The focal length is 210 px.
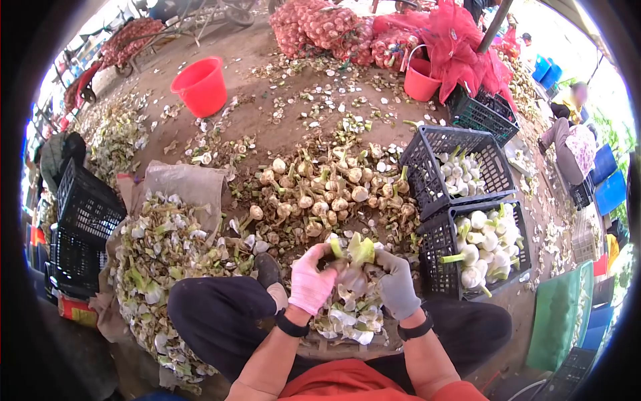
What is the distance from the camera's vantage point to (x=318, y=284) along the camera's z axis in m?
0.295

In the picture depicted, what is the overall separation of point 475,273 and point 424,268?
0.257m

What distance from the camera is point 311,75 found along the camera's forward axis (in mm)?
1085

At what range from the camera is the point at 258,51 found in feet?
4.146

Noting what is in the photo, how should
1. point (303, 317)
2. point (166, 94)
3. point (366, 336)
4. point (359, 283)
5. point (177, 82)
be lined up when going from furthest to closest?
point (166, 94) > point (177, 82) > point (366, 336) > point (359, 283) > point (303, 317)

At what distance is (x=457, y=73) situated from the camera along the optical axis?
791 mm

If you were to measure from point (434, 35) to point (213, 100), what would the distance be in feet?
4.223

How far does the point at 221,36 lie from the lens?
1.301 m

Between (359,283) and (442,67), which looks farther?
(442,67)

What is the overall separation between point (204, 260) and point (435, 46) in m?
1.456

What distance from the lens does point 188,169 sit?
715 mm

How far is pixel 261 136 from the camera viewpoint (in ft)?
2.881

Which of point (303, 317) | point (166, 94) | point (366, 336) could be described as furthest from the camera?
point (166, 94)

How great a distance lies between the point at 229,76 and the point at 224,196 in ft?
2.957

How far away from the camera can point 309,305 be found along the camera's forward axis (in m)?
0.279

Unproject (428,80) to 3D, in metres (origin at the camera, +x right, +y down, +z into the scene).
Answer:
(0.553, -0.673, 0.949)

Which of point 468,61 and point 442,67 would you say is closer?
point 468,61

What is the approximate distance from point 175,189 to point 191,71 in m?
0.638

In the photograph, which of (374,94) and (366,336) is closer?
(366,336)

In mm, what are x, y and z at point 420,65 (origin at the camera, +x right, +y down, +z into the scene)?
(513, -770, 938)

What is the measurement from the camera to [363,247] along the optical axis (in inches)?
12.94

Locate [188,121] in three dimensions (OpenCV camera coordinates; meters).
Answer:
(-0.840, -0.445, 0.923)

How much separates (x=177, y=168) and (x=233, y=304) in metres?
0.722
